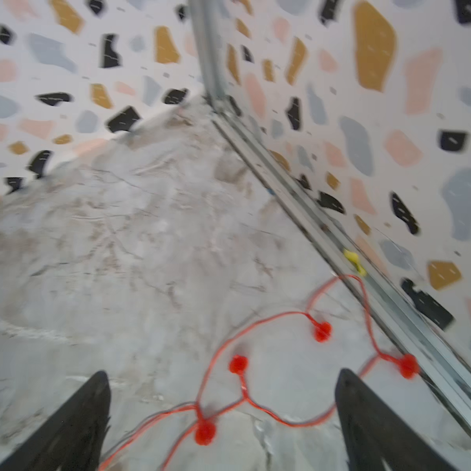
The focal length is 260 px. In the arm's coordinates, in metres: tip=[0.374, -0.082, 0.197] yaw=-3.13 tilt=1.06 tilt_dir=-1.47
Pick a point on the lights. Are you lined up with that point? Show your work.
Lights: pixel (238, 364)
Where the gripper would land if lowered vertically: (253, 407)
Error right in the image ≈ -0.013 m
Error up in the image ≈ 0.033 m
Image right, in the arm's axes = (cos(yaw), sin(yaw)) = (cos(-3.13), sin(-3.13)) = (-1.000, -0.012)
Image up, in the arm's axes = (-sin(yaw), cos(yaw)) = (0.012, -1.000)
Move = error right × image right + error up × image up = -0.013 × (-1.000, -0.012) + 0.033 × (0.012, -1.000) = (0.013, -0.033) m
Goal = tip + move = (0.374, -0.082) + (0.013, -0.033) = (0.387, -0.115) m
Length of the move = √(0.013² + (-0.033)²) = 0.035 m
Lined up (within 0.02 m)? 0.035 ≥ 0.02, so no
